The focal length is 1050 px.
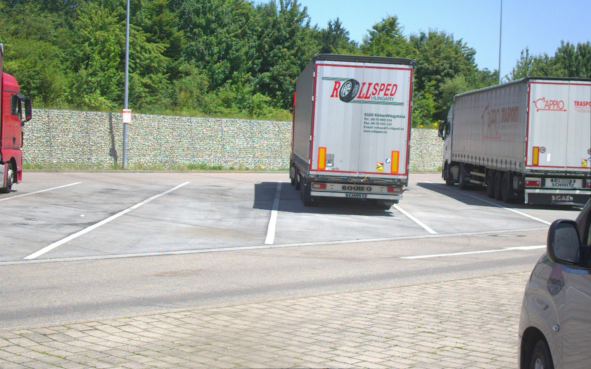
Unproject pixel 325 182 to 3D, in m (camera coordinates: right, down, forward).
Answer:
(0.87, 0.04, 28.65)

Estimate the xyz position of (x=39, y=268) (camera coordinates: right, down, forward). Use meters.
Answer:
(-3.46, 1.18, 14.35)

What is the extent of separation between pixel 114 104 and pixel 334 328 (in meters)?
42.5

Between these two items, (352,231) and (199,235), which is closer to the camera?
(199,235)

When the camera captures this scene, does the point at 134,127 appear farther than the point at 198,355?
Yes

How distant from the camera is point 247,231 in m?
21.3

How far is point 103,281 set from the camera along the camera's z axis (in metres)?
12.8

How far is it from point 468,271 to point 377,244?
17.6 feet

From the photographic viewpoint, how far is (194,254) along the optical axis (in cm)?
1695

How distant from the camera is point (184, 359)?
24.1ft

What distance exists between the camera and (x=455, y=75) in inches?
2791

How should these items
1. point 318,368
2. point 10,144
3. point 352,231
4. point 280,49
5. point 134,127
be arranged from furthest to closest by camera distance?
point 280,49
point 134,127
point 10,144
point 352,231
point 318,368

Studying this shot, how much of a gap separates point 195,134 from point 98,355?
146ft

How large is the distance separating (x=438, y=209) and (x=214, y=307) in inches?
804

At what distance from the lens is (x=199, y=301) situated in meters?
11.0

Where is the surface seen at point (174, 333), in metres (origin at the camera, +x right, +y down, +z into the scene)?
(-0.93, 1.20, 8.29)

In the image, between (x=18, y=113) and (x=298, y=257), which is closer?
(x=298, y=257)

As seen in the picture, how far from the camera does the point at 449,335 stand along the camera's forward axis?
27.9 ft

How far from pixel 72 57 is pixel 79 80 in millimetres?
1991

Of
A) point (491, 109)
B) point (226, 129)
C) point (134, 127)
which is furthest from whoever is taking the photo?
point (226, 129)

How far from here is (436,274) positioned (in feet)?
45.8

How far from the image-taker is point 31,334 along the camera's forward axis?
795 centimetres

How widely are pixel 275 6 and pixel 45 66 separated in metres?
17.8
